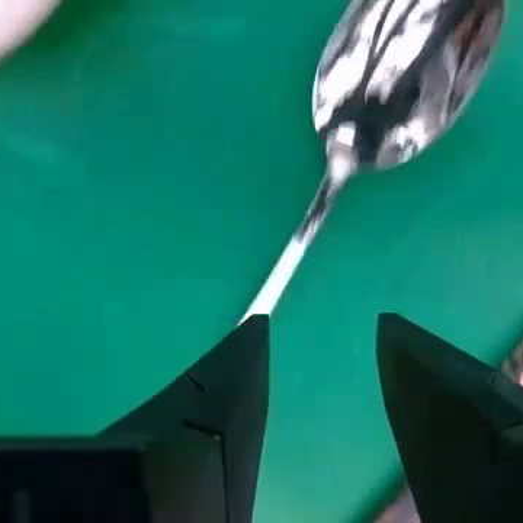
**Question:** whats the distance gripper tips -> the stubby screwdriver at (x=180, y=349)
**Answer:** No stubby screwdriver visible.

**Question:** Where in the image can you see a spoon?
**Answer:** (x=400, y=66)

